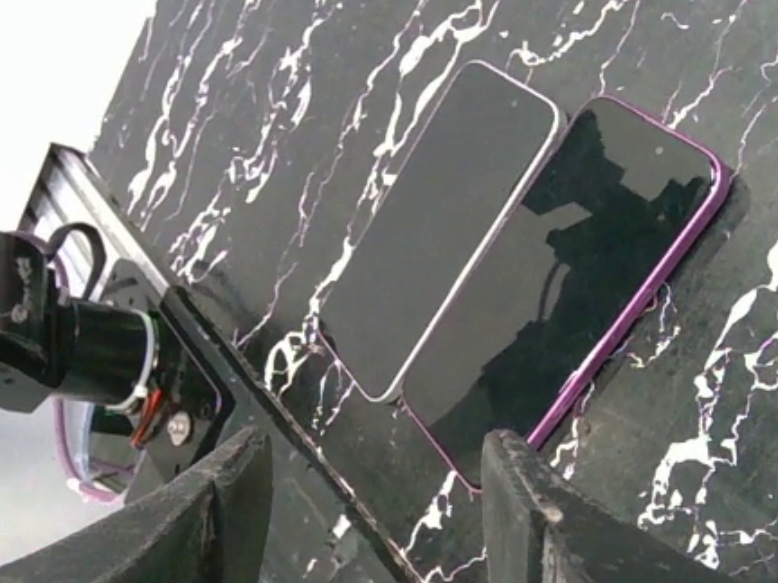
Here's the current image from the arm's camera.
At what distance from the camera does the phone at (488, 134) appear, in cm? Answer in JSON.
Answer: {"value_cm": 32}
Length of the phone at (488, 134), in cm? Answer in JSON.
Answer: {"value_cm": 15}
